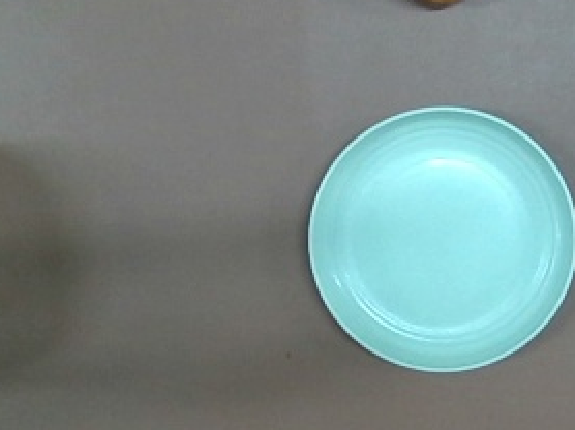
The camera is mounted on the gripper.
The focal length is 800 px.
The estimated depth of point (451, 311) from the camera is 0.593 m.
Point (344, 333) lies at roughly 0.622 m from the camera.
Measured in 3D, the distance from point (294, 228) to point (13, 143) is 0.221 m.
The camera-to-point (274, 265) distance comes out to 0.625 m.
